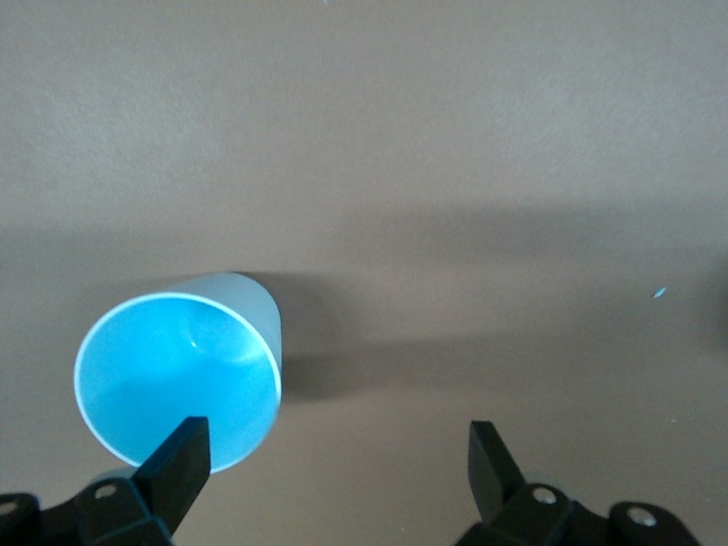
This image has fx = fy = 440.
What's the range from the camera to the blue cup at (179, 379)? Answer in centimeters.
21.3 cm

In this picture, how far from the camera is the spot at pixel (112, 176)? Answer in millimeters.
225 mm

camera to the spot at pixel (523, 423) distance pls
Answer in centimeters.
27.3 cm

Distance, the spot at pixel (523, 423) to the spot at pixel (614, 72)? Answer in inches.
8.1 in

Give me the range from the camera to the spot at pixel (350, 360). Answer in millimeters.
255 mm

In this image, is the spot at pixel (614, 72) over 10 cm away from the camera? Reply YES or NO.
YES

